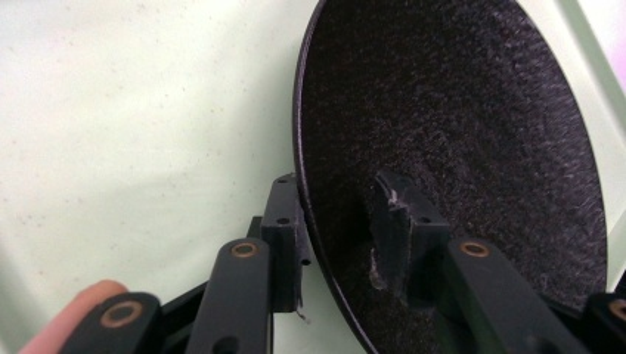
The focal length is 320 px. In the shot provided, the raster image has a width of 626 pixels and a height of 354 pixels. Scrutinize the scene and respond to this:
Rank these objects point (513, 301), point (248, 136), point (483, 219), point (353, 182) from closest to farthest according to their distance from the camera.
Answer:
1. point (513, 301)
2. point (353, 182)
3. point (248, 136)
4. point (483, 219)

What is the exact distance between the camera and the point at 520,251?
18.5cm

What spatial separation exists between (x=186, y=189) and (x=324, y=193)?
0.063 m

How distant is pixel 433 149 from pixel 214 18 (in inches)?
5.05

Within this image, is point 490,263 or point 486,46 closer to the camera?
point 490,263

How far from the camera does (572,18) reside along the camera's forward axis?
0.987ft

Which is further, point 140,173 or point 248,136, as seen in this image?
point 248,136

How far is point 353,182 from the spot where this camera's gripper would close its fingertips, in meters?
0.015

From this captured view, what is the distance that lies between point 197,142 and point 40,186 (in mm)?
57

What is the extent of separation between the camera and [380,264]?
104 millimetres

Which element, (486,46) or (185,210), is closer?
(185,210)

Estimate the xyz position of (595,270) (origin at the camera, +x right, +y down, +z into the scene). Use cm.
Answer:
(17.8, 5.9, 20.1)

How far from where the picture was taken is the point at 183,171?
0.450 ft

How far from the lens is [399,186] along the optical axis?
3.91 inches

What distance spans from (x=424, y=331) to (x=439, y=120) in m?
0.108

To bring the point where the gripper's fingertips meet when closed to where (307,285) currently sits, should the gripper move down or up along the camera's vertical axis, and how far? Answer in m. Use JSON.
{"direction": "down", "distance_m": 0.045}

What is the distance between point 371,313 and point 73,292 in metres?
0.107

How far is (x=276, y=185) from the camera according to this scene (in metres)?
0.109

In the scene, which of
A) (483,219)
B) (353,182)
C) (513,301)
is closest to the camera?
(513,301)

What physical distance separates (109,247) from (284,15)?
0.137 metres

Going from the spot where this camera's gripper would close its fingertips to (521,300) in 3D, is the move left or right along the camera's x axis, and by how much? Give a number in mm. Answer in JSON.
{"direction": "right", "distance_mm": 27}

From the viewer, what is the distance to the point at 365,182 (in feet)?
0.435

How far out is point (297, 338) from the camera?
0.148 meters

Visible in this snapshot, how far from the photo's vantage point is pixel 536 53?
212mm

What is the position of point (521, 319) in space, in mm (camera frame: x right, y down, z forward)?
(34, 23, 51)

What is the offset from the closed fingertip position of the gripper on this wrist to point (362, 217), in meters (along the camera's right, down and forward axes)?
(0.010, 0.008, 0.011)

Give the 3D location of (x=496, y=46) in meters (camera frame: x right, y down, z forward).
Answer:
(0.115, -0.082, 0.199)
